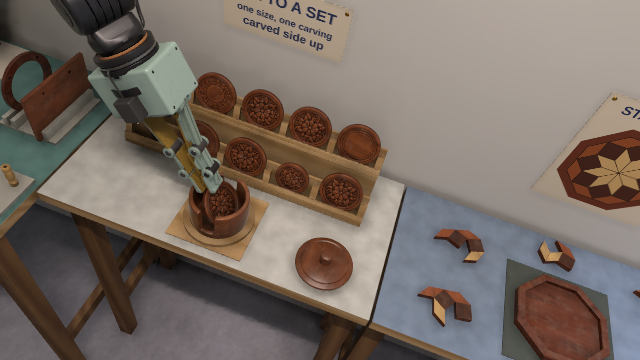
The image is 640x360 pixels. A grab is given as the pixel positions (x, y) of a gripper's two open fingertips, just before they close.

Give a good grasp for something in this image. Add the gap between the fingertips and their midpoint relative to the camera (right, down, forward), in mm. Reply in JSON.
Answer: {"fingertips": [[435, 326], [448, 287]], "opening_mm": 88, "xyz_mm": [226, 234, 855]}

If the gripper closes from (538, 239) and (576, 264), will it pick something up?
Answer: No

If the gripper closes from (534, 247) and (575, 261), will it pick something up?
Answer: Yes

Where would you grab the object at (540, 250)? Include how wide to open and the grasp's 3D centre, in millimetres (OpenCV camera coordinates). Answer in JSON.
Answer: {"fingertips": [[536, 245], [574, 272]], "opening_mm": 89, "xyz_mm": [495, 165, 972]}

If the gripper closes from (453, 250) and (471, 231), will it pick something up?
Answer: Yes

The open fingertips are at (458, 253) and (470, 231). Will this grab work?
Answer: Yes

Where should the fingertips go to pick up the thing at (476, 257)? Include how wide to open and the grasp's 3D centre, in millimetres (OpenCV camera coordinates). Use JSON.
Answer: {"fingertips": [[455, 255], [481, 235]], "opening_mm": 89, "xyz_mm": [307, 135, 954]}

